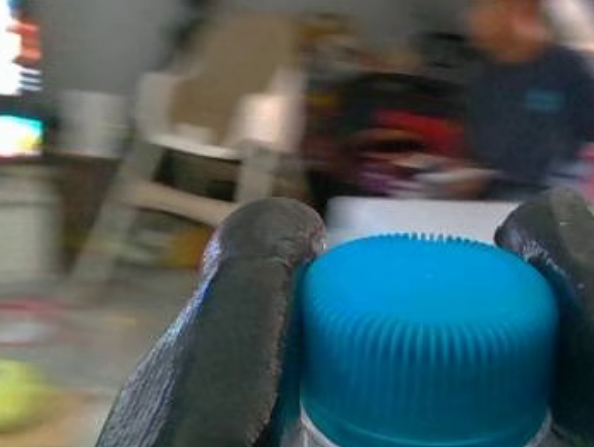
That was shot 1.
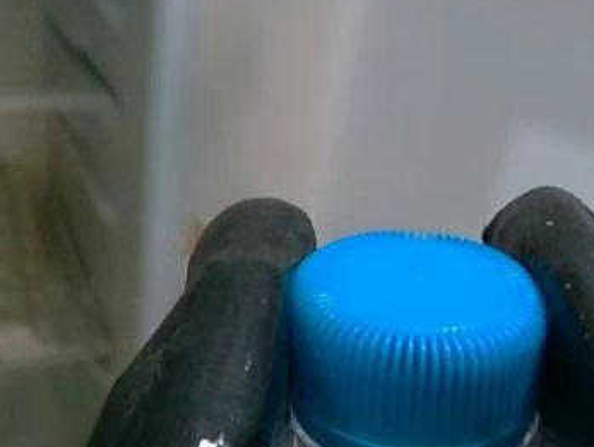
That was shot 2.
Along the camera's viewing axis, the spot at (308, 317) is 7 cm out.
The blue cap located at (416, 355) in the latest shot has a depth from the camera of 6 cm.
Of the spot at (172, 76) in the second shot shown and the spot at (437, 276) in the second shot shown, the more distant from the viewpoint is the spot at (172, 76) in the second shot shown.
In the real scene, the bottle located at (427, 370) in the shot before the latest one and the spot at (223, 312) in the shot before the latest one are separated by 2 cm, point to point.
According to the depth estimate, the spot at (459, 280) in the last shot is 7 cm from the camera.
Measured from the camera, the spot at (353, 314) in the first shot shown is 7 cm away.
